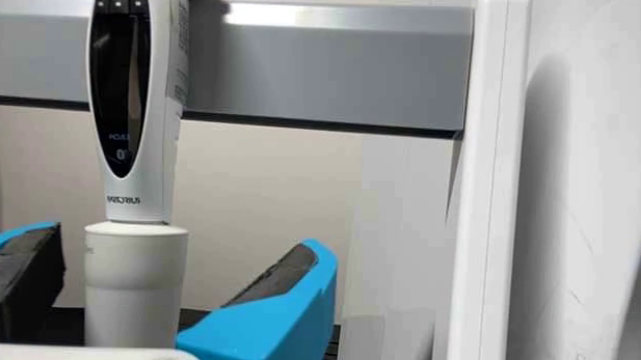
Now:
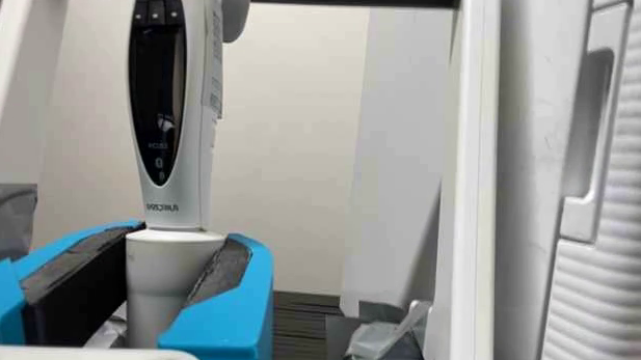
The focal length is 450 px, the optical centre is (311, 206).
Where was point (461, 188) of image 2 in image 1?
out of view
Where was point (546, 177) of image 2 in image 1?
out of view
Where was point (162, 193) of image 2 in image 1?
moved
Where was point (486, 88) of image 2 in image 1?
[493, 289]
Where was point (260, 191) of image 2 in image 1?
[265, 201]
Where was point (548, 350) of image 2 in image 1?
out of view
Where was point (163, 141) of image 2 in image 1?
moved
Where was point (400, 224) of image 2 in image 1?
[397, 326]
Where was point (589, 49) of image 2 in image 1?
out of view
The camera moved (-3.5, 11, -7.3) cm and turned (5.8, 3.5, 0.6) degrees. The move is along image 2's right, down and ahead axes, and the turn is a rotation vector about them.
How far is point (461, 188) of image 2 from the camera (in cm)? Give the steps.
Match in image 1: out of view, so can't triangulate
Depth by eye ≈ 23.3 cm
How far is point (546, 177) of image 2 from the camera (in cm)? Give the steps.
Match in image 1: out of view, so can't triangulate
Depth by eye ≈ 24.3 cm
